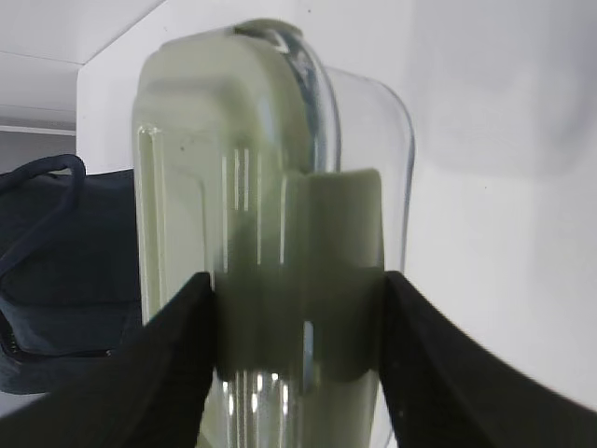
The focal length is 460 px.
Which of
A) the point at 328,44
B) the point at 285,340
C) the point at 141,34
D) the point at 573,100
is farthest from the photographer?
the point at 141,34

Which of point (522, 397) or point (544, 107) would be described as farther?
point (544, 107)

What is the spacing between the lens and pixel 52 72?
866mm

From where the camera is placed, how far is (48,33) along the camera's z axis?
2.290 ft

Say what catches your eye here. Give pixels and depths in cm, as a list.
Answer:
- box (280, 233): 9.4 cm

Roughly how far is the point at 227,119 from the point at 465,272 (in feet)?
0.61

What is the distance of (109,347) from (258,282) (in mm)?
369

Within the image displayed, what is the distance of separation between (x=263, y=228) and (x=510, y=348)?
185 mm

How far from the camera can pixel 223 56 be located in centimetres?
10.6

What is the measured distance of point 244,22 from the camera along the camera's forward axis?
40.2 centimetres

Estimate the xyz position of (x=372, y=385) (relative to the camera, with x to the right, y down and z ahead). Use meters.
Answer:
(0.017, 0.042, 0.108)

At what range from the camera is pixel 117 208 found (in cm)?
45.0

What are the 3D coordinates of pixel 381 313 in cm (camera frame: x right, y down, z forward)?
(1.9, 2.5, 10.9)

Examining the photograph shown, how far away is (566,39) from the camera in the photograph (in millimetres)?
202

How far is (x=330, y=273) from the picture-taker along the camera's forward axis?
96 millimetres

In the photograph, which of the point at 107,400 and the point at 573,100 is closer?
the point at 107,400

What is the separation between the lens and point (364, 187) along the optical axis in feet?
0.32

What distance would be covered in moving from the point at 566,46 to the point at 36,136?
47.87 inches
